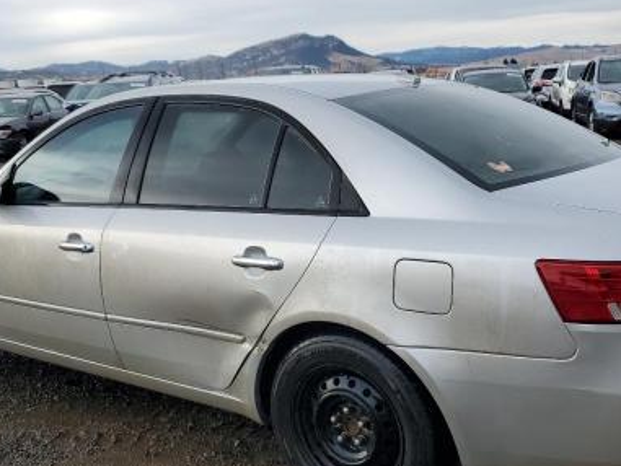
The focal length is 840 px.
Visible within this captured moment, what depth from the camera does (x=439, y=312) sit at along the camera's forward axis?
8.59 ft

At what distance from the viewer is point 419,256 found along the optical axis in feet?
8.72

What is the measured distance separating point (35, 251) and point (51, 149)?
54 cm

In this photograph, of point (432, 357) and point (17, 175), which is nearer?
point (432, 357)

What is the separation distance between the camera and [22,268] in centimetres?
395

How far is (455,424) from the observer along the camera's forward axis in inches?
105

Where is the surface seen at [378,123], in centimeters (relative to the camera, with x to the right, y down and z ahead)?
(25, -40, 311)

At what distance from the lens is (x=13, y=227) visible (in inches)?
157

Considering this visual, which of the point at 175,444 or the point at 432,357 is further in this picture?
the point at 175,444

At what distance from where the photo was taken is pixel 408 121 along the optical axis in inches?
125

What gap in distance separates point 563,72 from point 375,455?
64.5 feet

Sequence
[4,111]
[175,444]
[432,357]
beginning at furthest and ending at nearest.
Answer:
1. [4,111]
2. [175,444]
3. [432,357]

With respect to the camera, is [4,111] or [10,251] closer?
[10,251]

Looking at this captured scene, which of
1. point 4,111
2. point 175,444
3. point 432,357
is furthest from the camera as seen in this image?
point 4,111

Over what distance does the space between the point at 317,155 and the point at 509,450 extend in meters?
1.24

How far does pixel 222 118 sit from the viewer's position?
3.49 metres

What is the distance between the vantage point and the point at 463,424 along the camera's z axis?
265 cm

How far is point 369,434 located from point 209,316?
774 mm

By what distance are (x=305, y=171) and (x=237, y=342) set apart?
70 cm

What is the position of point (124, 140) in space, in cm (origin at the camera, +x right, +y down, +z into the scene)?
(-83, -41, 377)

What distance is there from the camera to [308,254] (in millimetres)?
2915

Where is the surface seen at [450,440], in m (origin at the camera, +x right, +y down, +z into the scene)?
(0.47, 0.70, 2.79)

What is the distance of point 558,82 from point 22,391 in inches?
742
